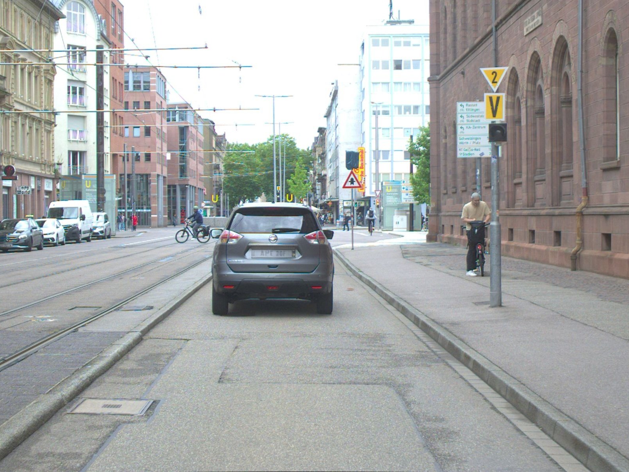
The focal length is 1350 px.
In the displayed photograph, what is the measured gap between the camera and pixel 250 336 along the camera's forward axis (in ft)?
54.8

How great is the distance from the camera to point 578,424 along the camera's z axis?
30.3ft

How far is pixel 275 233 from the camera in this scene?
62.6 ft

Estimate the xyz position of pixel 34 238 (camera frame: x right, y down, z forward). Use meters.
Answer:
(-12.19, 0.12, 58.41)

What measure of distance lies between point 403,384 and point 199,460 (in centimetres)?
404

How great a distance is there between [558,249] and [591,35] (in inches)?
238

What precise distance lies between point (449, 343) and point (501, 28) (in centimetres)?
2937

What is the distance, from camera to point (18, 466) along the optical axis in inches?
317

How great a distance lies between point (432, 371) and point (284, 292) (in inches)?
238

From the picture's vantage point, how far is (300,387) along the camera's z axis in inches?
471

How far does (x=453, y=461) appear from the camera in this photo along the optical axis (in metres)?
8.36

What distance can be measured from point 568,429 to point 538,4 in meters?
30.0

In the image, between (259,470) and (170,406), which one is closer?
(259,470)

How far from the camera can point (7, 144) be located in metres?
76.2

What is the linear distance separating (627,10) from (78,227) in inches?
2037

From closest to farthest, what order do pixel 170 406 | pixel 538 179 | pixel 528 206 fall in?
pixel 170 406, pixel 538 179, pixel 528 206

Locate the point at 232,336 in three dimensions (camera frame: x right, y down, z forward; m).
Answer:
(-1.02, 1.24, 16.72)

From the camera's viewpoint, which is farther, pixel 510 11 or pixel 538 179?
pixel 510 11

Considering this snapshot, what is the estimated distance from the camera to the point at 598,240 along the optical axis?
29.9 m

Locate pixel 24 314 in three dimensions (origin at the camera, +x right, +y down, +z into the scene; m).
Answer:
(-4.25, 1.14, 19.70)

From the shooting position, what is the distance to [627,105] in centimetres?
2864

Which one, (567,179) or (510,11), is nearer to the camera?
(567,179)

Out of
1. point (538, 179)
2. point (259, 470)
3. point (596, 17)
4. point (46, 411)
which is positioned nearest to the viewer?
point (259, 470)
